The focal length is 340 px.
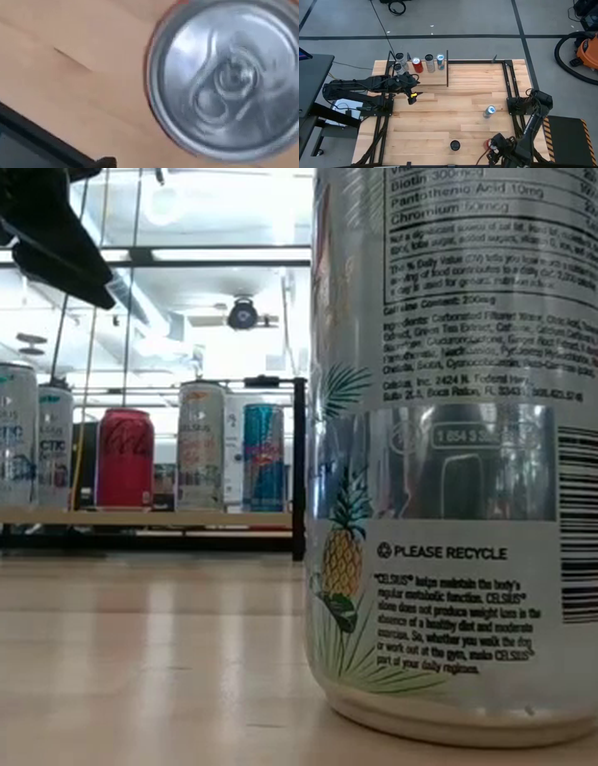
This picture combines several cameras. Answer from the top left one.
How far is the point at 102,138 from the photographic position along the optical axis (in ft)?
0.808

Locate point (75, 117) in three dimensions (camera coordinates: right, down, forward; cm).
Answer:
(-5.3, 2.5, 24.9)

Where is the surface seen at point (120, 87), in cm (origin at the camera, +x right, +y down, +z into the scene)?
(-2.0, 0.3, 23.9)

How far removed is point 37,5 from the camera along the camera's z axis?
24.7 centimetres

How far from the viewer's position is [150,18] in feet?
0.750

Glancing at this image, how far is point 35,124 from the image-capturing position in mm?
258

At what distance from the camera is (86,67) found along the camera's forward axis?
24.3cm

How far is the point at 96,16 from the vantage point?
0.237 m

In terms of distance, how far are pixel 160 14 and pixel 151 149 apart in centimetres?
9.3

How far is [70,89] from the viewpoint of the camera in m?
0.248

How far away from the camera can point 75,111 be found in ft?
0.817

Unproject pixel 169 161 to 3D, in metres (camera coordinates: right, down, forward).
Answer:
(0.014, 0.055, 0.236)

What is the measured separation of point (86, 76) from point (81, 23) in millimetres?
36

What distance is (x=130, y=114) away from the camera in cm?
23.9

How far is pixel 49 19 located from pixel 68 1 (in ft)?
0.061
